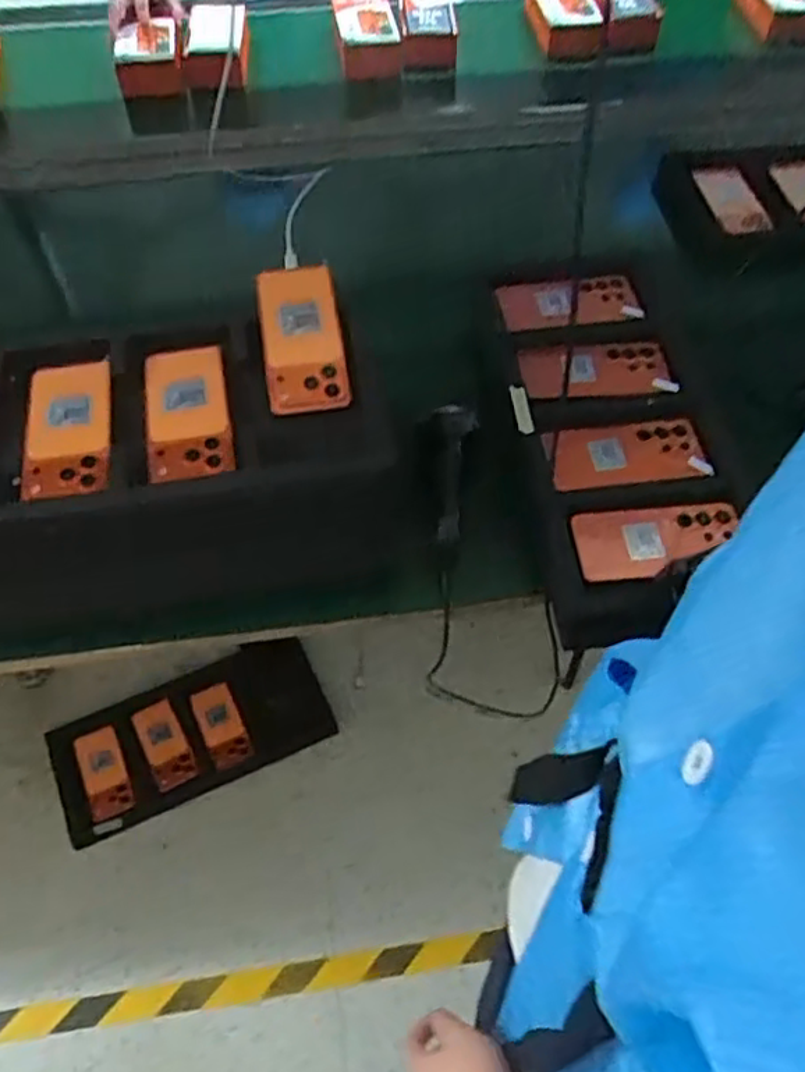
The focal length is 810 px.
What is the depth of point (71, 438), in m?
0.743
